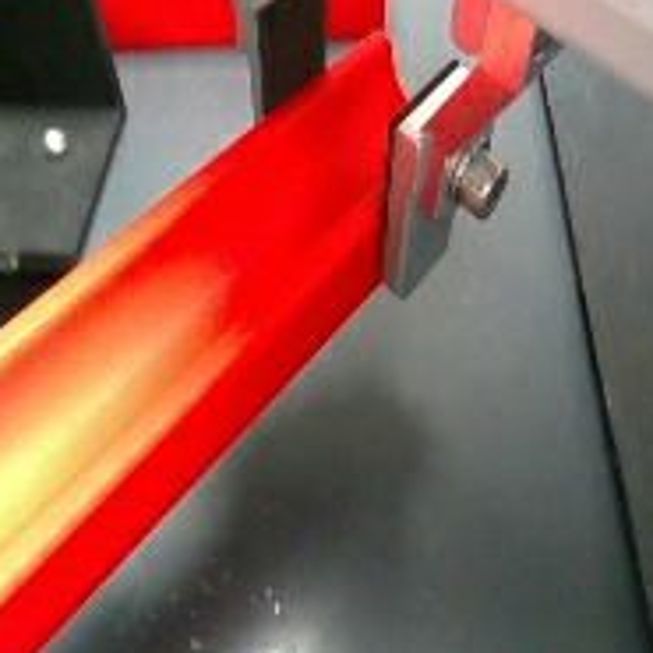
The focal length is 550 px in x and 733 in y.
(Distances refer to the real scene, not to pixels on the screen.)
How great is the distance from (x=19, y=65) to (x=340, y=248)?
0.20 m

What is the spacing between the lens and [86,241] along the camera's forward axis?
0.23 m

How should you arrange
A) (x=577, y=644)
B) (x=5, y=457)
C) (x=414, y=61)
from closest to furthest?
(x=5, y=457) → (x=577, y=644) → (x=414, y=61)

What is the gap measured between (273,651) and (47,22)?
0.22 m

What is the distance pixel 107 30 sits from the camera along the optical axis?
0.29 m

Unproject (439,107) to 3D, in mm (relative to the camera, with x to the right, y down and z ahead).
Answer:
(25, -37, 123)

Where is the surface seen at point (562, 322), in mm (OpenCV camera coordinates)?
(91, -1, 213)

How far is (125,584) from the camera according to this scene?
0.565 ft

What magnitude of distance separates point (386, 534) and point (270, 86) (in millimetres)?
109

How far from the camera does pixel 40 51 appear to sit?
24.7cm

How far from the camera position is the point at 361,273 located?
0.15m

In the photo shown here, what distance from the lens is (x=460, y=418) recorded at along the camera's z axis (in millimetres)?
196

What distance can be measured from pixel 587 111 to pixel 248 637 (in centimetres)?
20.9

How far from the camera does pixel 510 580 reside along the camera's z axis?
0.17 metres

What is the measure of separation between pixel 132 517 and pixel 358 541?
0.08 meters

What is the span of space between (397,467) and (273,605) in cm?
5.2

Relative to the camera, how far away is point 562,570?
171 mm

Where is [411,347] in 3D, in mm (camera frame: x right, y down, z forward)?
(32, 6, 209)

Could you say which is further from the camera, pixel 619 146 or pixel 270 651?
pixel 619 146

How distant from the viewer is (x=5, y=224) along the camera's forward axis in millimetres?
232

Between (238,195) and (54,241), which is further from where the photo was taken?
(54,241)

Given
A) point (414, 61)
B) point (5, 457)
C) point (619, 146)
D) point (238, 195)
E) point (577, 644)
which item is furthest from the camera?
point (414, 61)

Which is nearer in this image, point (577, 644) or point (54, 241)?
point (577, 644)
